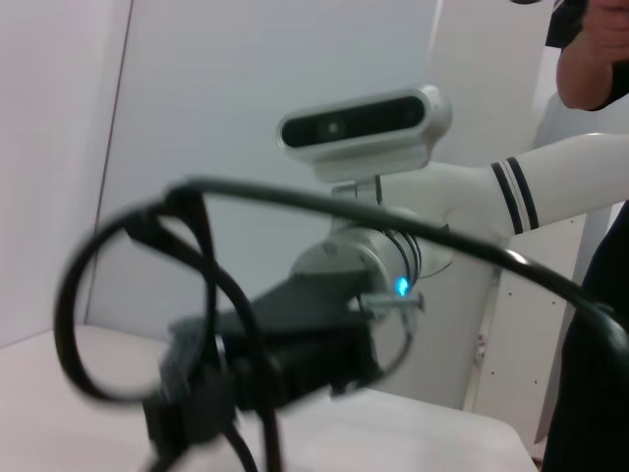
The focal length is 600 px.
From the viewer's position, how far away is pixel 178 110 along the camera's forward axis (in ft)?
2.534

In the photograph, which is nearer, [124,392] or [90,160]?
[124,392]

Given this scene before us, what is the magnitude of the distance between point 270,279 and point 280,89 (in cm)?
24.3

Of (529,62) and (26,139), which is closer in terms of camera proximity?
(26,139)

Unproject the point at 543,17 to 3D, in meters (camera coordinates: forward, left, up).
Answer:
(1.787, -0.697, 0.655)

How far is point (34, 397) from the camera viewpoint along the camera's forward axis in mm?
558

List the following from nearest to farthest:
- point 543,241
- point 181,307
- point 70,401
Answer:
point 70,401 < point 181,307 < point 543,241

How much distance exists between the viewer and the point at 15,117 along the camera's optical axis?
1.885ft

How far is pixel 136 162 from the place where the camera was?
78.2cm

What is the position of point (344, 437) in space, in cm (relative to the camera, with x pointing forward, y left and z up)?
(60.5, -3.7, -20.0)

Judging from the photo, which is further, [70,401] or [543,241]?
[543,241]

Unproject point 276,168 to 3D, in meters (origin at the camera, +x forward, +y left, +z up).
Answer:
(0.766, 0.040, 0.090)

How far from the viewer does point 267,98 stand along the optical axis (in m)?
0.761

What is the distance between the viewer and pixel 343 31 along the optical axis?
74.6 cm

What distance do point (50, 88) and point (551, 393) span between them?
1644 millimetres

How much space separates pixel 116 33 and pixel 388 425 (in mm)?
568

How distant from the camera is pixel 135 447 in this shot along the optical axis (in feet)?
1.639

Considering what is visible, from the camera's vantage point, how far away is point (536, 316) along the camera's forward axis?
1771 millimetres

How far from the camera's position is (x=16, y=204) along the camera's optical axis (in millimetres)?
608

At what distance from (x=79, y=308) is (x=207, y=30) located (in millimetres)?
404

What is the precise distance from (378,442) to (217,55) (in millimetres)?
501

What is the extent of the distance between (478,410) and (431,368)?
0.316 meters

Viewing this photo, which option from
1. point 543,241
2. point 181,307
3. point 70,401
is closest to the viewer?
point 70,401
